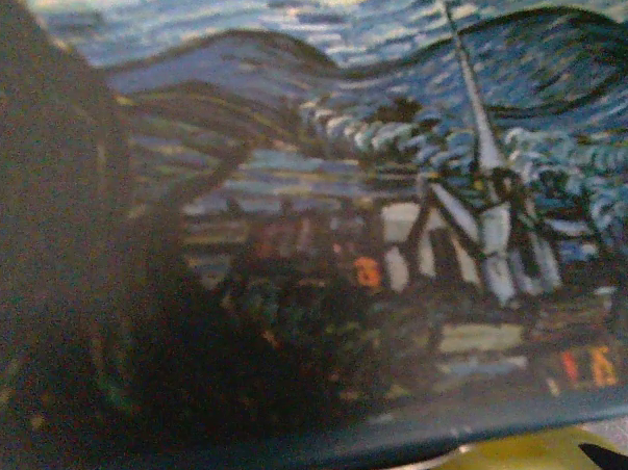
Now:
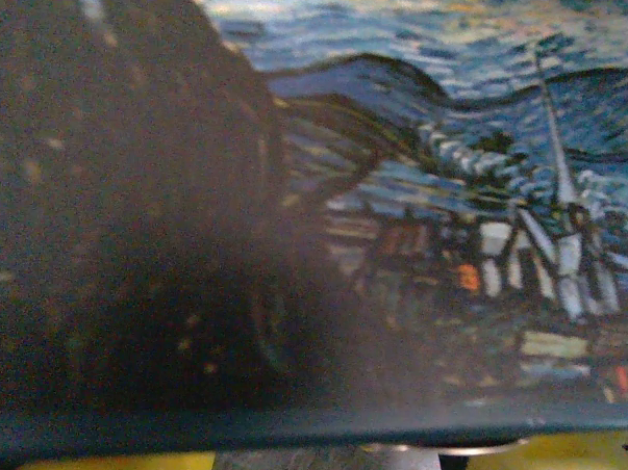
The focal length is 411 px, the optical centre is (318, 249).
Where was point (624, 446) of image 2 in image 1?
on the gripper
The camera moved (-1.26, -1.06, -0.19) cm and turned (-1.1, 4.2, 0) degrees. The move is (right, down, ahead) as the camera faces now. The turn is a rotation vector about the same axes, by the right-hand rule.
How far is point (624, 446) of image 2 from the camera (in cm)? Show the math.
In image 1: it moves with the camera, so can't triangulate
Estimated depth: about 6.2 cm
